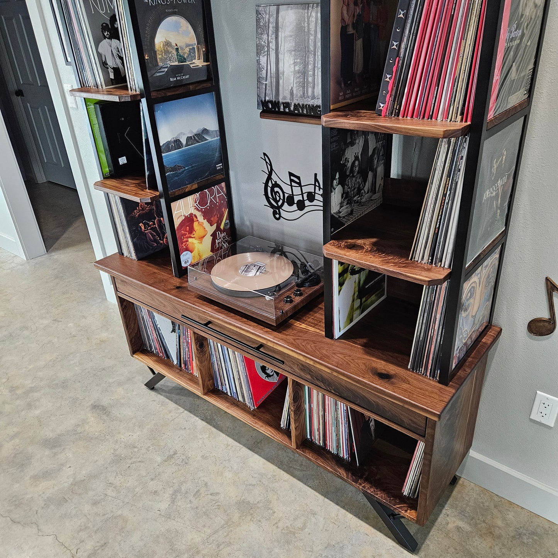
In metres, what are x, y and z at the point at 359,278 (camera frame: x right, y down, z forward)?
(0.24, 0.00, 1.45)

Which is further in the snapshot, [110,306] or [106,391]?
[110,306]

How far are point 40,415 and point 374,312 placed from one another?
156 cm

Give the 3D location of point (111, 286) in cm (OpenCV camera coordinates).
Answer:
(-100, 5, 292)

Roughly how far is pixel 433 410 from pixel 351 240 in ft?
1.53

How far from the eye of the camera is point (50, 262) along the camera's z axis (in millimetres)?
3502

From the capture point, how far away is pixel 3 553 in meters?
1.62

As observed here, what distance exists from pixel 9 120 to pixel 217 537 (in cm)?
497

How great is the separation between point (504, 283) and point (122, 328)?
2018 mm

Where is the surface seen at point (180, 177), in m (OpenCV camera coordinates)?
(-0.34, -0.35, 1.70)

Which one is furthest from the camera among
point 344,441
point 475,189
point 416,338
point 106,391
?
point 106,391

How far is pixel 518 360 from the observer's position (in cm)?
147

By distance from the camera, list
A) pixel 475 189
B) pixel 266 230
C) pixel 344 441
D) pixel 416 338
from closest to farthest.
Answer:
pixel 475 189
pixel 416 338
pixel 344 441
pixel 266 230

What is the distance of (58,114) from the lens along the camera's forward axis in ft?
8.13

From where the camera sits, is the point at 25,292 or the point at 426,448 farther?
the point at 25,292

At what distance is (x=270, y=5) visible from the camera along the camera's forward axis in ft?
4.64

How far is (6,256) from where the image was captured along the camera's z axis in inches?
144

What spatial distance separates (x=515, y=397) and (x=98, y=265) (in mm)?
1581

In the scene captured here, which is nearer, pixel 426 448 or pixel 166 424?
pixel 426 448

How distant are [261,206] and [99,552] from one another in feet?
4.28

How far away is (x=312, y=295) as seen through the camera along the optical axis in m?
1.62

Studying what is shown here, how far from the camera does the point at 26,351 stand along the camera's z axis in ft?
8.42

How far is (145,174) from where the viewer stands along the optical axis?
1.82 metres
